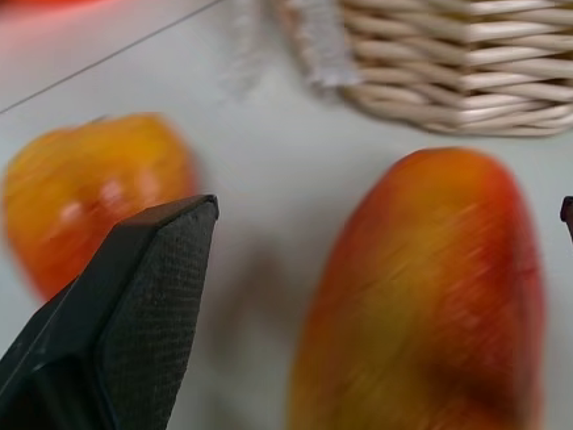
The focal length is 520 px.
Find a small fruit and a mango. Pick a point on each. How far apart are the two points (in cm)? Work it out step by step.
Small fruit: at (88, 188), depth ≈ 14.1 cm
Mango: at (430, 320), depth ≈ 9.9 cm
Offset in the image plane ≈ 9.0 cm
Depth offset = 14.1 - 9.9 = 4.2 cm
Total distance = sqrt(offset in the image plane^2 + depth offset^2) = sqrt(9.0^2 + 4.2^2) = 9.9 cm
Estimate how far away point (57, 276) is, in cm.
14.0
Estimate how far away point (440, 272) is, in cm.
10.5
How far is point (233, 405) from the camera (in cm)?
12.2
